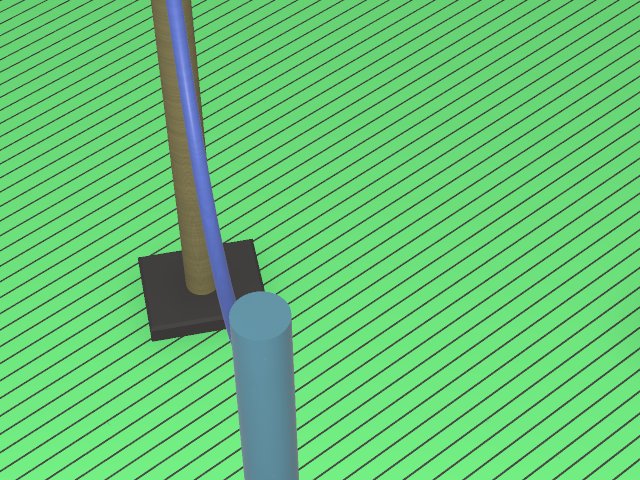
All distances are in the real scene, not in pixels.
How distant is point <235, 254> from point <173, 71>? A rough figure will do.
Straight line: 21 centimeters.
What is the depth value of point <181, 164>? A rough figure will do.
The depth is 96 centimeters.
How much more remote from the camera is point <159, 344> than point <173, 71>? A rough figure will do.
I'd say 15 centimeters.
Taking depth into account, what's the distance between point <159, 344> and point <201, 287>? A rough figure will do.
It comes to 5 centimeters.
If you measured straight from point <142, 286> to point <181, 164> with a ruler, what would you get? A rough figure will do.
approx 14 centimeters
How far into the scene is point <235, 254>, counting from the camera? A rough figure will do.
108 centimeters, roughly.
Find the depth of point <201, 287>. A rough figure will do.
Around 105 centimeters.
